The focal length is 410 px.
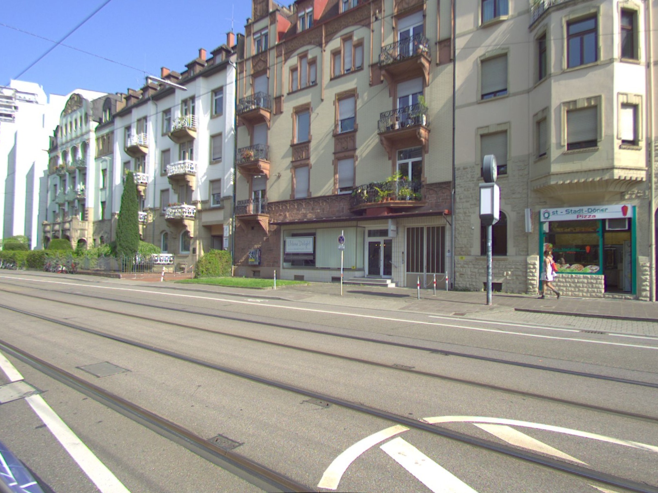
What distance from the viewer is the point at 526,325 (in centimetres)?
1122

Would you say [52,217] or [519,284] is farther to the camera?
[52,217]

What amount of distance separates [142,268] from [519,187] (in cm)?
2801

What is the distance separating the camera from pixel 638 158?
49.4ft

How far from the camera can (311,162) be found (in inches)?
994

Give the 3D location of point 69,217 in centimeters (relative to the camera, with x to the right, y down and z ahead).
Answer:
(-3115, -340, 4850)

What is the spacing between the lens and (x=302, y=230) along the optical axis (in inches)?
1001

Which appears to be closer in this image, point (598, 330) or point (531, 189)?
point (598, 330)

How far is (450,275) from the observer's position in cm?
1951

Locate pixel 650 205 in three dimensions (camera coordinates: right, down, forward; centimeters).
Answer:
(1155, -142, 1499)

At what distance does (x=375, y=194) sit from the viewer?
72.9 ft

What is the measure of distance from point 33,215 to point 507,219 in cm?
6515

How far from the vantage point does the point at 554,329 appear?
10641mm

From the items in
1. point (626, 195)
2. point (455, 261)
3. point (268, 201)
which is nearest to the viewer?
point (626, 195)

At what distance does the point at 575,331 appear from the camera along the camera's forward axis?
10.3m

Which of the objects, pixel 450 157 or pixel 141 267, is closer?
pixel 450 157

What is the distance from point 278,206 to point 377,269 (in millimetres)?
7600

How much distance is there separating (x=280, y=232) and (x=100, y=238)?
27.6 m

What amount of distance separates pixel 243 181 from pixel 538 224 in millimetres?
19377

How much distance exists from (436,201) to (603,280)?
24.7 ft

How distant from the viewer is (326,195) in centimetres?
2436

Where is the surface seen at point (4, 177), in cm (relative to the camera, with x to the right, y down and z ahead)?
(-5928, -1224, 7364)

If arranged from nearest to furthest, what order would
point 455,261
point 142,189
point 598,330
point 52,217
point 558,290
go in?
1. point 598,330
2. point 558,290
3. point 455,261
4. point 142,189
5. point 52,217
